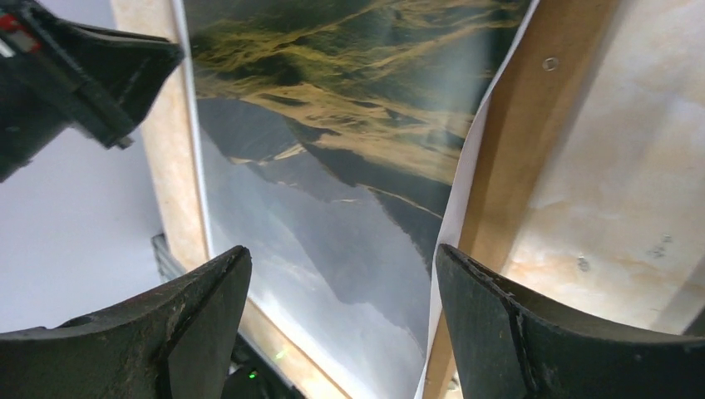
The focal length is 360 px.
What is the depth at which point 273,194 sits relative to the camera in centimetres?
28.7

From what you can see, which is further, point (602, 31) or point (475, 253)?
point (475, 253)

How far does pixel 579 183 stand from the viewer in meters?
0.134

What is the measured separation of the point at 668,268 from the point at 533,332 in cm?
9.0

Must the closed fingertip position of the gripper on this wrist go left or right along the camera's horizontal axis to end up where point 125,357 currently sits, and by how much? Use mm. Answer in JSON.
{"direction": "left", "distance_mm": 38}

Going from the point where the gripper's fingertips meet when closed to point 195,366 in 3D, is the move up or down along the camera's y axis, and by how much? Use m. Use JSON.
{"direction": "down", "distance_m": 0.024}

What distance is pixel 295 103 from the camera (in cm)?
23.0

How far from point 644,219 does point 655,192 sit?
0.010 meters

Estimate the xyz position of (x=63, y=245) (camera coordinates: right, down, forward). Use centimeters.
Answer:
(-40.9, 6.2, 50.1)

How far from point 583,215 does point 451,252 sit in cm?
5.4

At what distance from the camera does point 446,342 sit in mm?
207

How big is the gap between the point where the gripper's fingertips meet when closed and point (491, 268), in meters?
0.076

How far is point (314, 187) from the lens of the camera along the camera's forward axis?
246 millimetres

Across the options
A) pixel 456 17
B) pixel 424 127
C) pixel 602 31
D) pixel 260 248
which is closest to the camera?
pixel 602 31

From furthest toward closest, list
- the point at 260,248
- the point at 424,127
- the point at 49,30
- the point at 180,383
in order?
the point at 260,248 → the point at 49,30 → the point at 424,127 → the point at 180,383

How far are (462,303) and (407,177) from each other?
0.087 meters

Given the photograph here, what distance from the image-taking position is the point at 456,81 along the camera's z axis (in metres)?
0.153

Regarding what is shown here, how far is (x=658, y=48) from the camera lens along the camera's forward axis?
107mm

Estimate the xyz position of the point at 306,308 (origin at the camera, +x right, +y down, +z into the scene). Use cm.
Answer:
(-4.1, 9.4, 31.5)

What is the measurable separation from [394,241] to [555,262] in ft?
0.285

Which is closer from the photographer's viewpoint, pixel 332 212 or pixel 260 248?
pixel 332 212

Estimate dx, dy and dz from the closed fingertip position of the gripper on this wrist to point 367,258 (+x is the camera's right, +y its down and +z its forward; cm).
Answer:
(1.3, 1.6, 8.5)

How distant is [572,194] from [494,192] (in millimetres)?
31

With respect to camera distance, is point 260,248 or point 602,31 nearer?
point 602,31

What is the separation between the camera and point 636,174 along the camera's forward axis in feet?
0.398

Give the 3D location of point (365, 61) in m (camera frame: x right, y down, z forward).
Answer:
(0.006, -0.072, 0.182)

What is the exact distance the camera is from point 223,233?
1.257 ft
